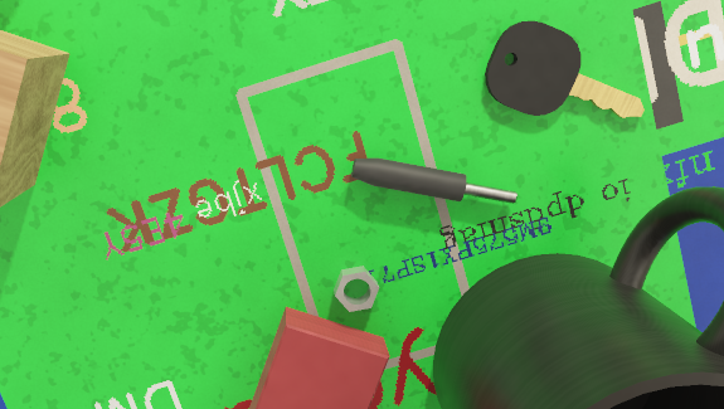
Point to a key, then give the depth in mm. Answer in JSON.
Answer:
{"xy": [547, 73], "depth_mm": 258}

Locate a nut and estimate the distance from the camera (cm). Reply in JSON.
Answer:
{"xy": [359, 301], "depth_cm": 26.8}

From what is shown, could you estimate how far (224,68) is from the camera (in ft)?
0.823

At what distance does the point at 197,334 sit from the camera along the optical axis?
0.269 meters

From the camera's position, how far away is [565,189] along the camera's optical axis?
0.270 metres

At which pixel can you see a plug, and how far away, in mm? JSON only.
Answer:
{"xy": [424, 180], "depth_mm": 256}

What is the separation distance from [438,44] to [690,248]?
4.34 inches

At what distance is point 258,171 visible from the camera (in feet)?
0.850

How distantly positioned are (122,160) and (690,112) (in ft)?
0.601

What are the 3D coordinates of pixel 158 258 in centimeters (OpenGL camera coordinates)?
(-6.7, -1.8, -26.2)

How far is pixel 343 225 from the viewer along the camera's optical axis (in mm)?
266

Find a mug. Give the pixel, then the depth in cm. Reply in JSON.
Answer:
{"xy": [612, 349], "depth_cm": 19.9}

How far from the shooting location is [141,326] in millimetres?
266

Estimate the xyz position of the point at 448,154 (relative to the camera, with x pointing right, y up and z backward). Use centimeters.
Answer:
(2.8, 1.6, -26.4)

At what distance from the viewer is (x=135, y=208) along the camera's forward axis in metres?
0.257

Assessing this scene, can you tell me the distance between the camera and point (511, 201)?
10.36 inches
